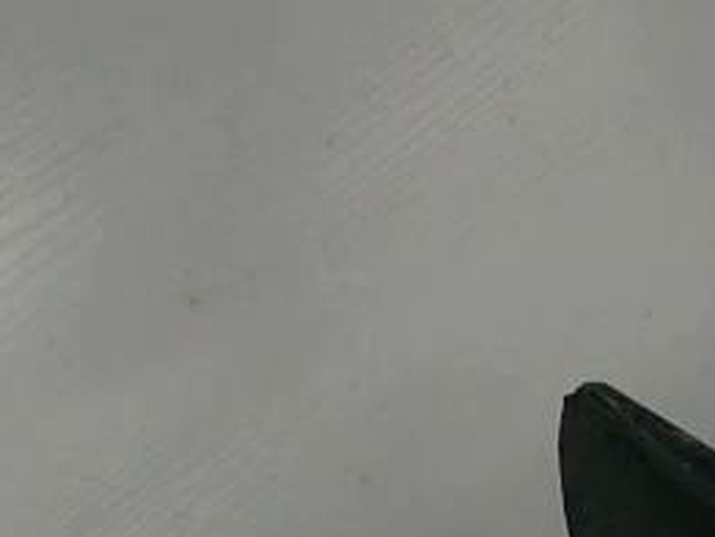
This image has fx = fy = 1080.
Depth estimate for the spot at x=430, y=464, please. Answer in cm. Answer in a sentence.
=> The camera sees the spot at x=430, y=464 at a depth of 29.8 cm.
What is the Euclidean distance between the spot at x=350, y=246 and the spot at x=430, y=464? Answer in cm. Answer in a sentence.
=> The segment joining the spot at x=350, y=246 and the spot at x=430, y=464 has a length of 6.4 cm.
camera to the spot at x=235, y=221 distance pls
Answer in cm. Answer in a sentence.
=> The distance between the lens and the spot at x=235, y=221 is 29.6 cm.
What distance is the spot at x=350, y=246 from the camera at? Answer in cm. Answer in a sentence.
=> The depth of the spot at x=350, y=246 is 30.1 cm.
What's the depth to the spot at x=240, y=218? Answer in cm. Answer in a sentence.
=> The distance from the camera to the spot at x=240, y=218 is 29.6 cm.
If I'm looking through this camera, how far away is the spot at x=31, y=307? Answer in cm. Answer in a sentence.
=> The z-distance from the camera to the spot at x=31, y=307 is 28.4 cm.
